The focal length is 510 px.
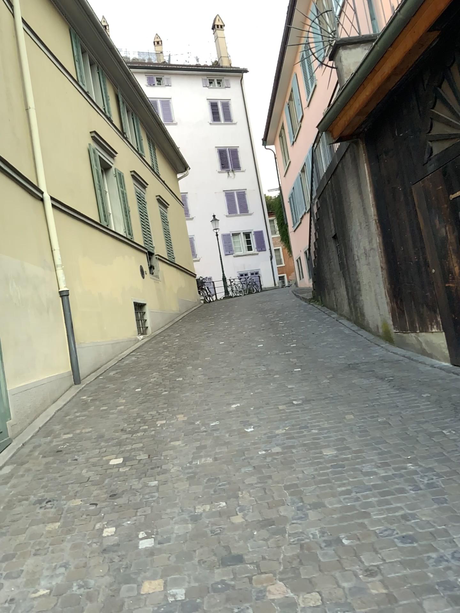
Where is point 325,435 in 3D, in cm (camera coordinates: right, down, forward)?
(76, 105, 411)

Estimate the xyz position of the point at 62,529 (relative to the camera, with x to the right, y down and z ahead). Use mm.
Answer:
(-1016, 1353, 3084)

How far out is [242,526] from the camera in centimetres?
283

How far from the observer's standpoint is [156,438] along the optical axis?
469 cm

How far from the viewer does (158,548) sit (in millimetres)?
2725

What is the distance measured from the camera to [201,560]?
2561 mm

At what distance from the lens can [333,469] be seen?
11.3ft

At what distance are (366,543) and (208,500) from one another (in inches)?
42.1

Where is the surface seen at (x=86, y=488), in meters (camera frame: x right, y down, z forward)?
(-1.04, 1.33, 3.69)

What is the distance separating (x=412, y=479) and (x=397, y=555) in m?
0.84

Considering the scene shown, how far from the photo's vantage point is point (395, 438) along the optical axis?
3859 mm

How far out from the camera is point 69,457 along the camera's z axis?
177 inches

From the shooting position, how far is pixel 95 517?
10.5 feet

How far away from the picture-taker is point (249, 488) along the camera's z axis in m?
3.32
